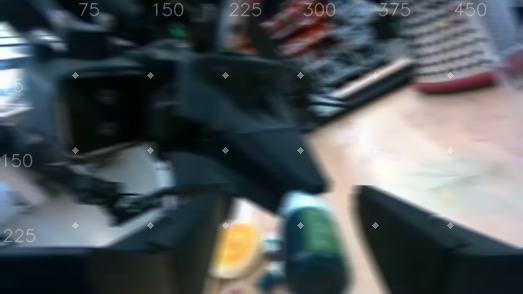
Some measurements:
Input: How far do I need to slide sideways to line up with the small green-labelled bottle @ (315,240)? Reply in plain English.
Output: Measured sideways from the fingers, the position of the small green-labelled bottle @ (315,240) is 0.5 cm right.
